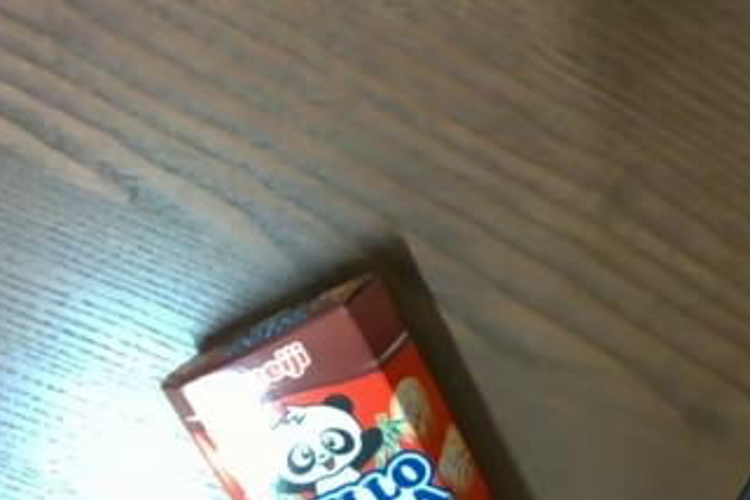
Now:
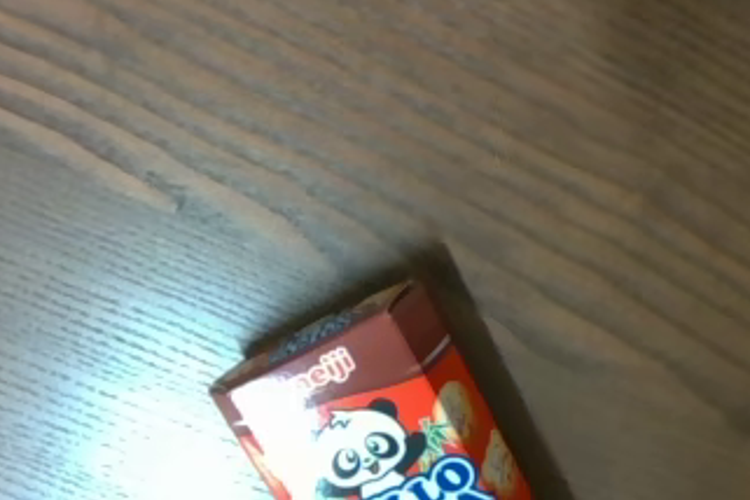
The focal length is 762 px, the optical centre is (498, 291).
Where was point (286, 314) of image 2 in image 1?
[241, 307]
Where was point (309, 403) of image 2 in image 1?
[264, 398]
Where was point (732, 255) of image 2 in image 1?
[689, 254]
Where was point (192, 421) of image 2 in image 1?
[144, 416]
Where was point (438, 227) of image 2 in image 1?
[396, 222]
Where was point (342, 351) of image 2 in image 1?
[297, 346]
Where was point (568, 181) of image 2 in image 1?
[528, 178]
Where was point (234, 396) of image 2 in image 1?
[187, 391]
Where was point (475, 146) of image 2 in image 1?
[435, 141]
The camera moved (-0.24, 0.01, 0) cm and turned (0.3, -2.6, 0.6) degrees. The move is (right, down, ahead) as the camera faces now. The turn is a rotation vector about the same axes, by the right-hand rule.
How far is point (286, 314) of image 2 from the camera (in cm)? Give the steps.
In image 1: (241, 307)
Lens distortion: small
Without the rotation = (241, 307) rotated by (-0.3, 2.6, -0.6) degrees = (279, 313)
Parallax in x = 279 - 286 = -7 px, too small to triangulate
Depth by eye ≈ 27.2 cm
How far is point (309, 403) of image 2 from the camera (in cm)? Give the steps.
In image 1: (264, 398)
Lens distortion: small
Without the rotation = (264, 398) rotated by (-0.3, 2.6, -0.6) degrees = (302, 403)
Parallax in x = 302 - 309 = -7 px, too small to triangulate
Depth by eye ≈ 23.8 cm
